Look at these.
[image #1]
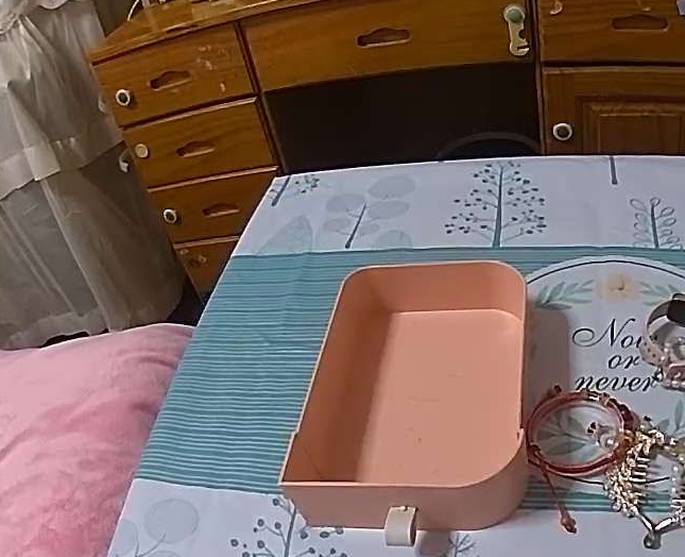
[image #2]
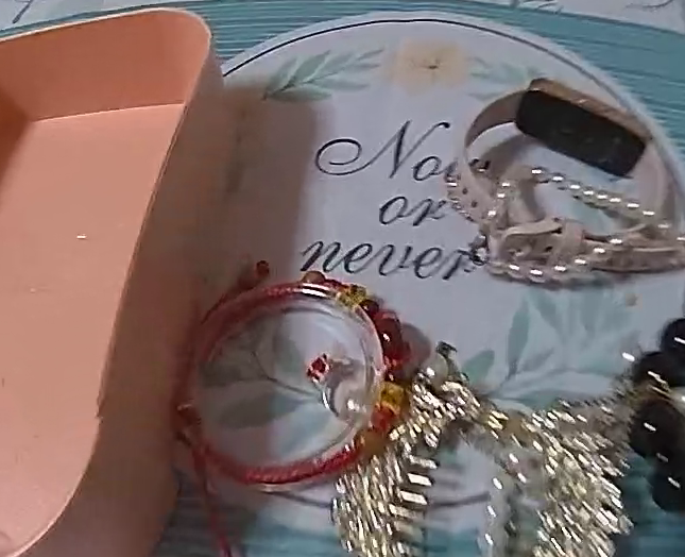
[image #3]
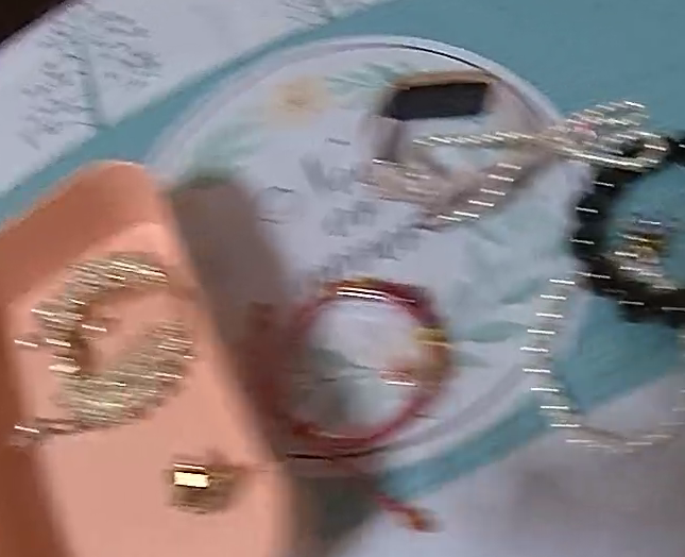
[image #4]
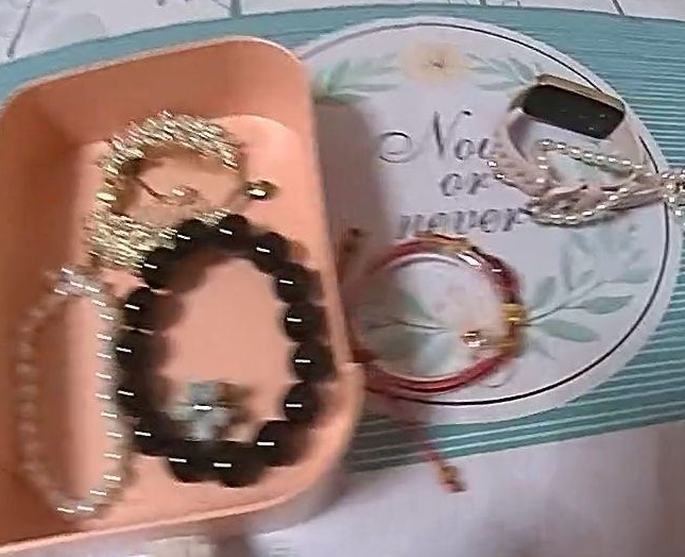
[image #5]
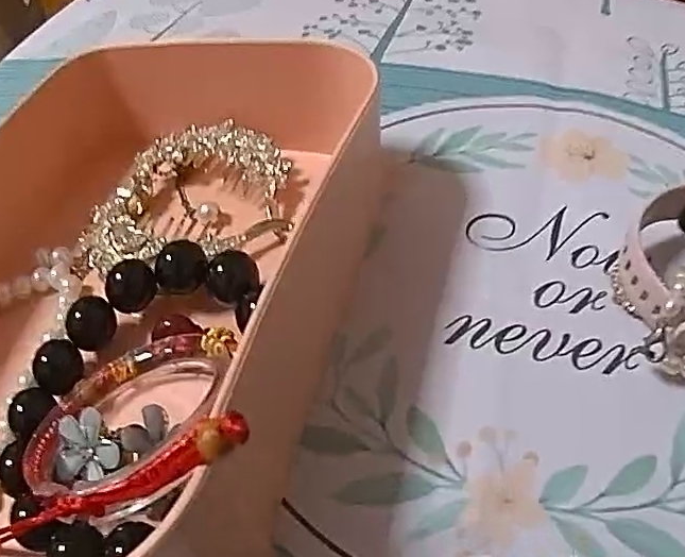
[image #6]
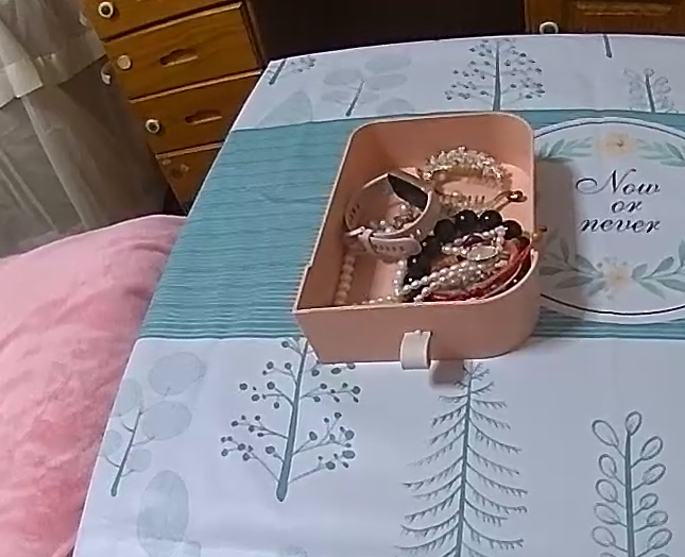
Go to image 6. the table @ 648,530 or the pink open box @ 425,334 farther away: the pink open box
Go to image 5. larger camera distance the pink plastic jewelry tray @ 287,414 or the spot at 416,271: the spot at 416,271
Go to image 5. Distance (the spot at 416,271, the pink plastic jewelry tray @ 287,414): 6.7cm
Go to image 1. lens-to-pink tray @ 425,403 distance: 42.0cm
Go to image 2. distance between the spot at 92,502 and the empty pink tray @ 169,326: 5.6cm
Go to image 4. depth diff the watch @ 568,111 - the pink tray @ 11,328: 4.8cm
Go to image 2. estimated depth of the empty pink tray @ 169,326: 17.4cm
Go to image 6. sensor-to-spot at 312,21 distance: 118.1cm
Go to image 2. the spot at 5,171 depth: 24.2cm
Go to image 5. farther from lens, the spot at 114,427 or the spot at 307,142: the spot at 307,142
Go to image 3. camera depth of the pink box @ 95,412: 25.3cm
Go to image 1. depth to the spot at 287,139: 129.0cm
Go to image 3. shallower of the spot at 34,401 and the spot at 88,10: the spot at 34,401
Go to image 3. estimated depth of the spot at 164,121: 31.6cm
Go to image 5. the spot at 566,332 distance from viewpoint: 17.3cm
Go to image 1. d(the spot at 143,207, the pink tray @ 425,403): 124.8cm
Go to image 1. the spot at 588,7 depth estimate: 94.5cm
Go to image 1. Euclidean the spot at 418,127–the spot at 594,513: 109.0cm
